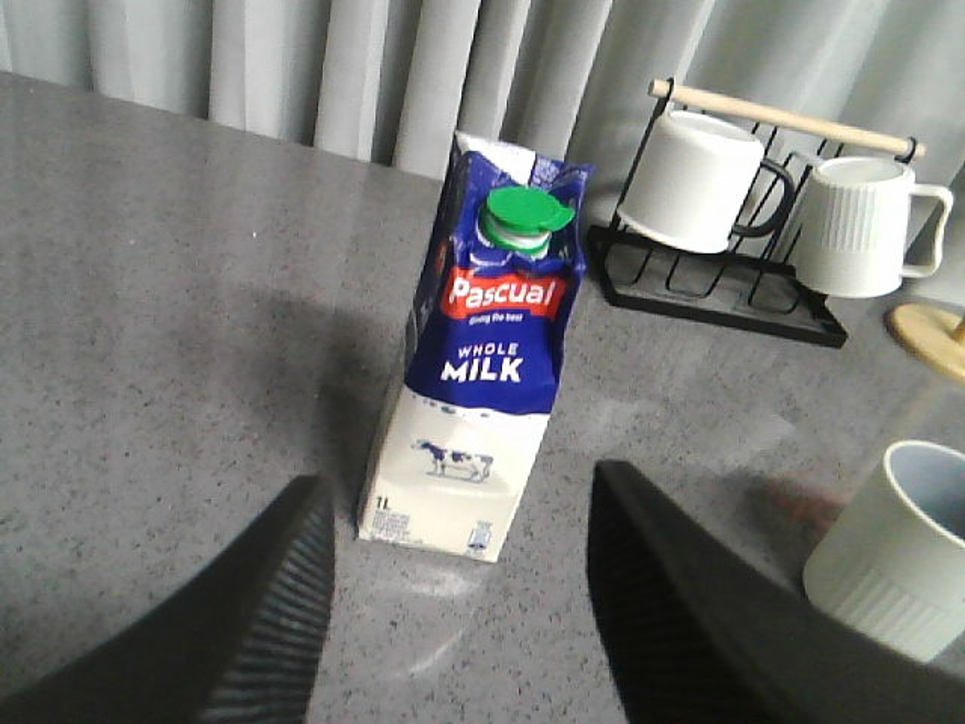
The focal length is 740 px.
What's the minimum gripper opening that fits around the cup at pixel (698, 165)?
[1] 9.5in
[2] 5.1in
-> [2]
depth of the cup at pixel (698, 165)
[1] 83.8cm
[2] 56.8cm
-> [2]
